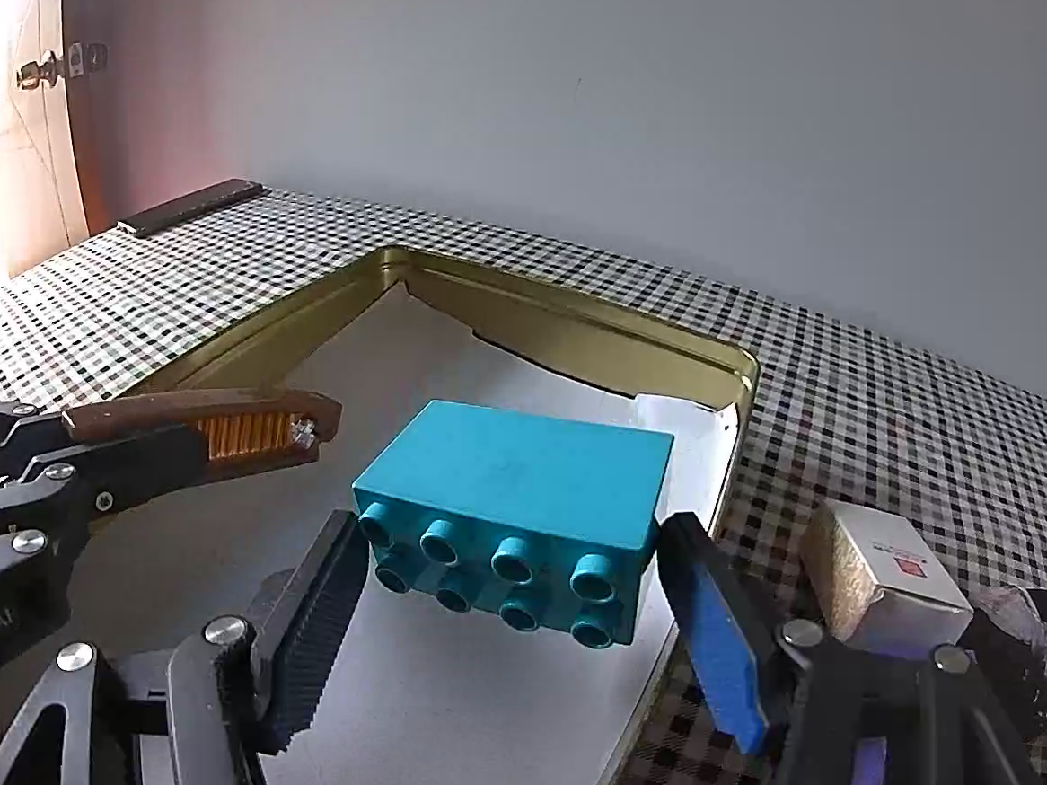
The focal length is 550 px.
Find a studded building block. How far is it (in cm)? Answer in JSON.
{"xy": [521, 518], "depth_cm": 9.9}
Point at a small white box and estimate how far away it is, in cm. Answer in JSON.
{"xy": [885, 595], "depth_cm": 11.6}
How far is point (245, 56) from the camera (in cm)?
51.7
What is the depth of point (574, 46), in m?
0.373
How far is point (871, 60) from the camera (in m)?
0.274
